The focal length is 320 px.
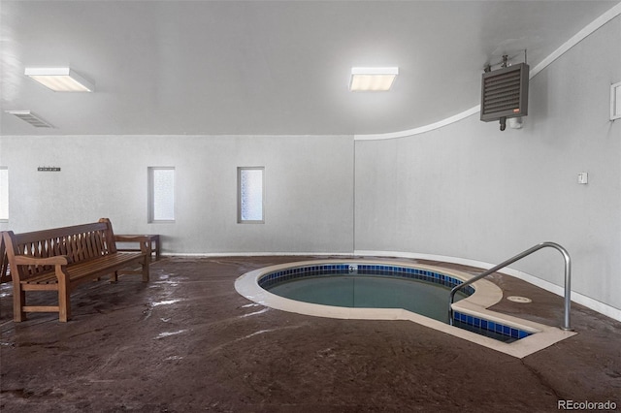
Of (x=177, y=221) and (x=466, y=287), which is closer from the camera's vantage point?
(x=466, y=287)

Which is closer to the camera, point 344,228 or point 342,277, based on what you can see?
point 342,277

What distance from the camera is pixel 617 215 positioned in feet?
9.14

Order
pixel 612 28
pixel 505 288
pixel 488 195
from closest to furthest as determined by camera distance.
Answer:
pixel 612 28 → pixel 505 288 → pixel 488 195

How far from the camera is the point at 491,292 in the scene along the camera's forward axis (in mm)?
3672

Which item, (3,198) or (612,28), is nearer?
(612,28)

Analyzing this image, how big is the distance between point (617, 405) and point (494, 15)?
10.6 ft

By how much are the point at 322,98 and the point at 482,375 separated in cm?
431

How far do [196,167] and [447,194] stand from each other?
4.95m

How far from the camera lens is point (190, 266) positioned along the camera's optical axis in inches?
215

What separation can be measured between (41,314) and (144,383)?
2.06 metres

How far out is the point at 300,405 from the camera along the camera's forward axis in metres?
1.68

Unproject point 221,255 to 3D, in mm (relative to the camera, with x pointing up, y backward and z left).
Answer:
(-1004, -6570, 1820)

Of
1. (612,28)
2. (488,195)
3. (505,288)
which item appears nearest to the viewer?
(612,28)

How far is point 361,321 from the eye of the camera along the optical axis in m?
2.89

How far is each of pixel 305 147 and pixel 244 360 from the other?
496 cm

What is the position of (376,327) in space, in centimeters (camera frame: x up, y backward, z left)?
(-104, -275, -57)

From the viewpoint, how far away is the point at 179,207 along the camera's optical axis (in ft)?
21.7

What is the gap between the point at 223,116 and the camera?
5.81 metres

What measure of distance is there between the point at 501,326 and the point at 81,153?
7.82 metres

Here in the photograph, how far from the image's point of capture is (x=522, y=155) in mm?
4199

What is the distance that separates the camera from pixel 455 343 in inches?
94.5

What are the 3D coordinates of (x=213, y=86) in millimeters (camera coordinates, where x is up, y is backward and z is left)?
(1817, -4859, 1464)
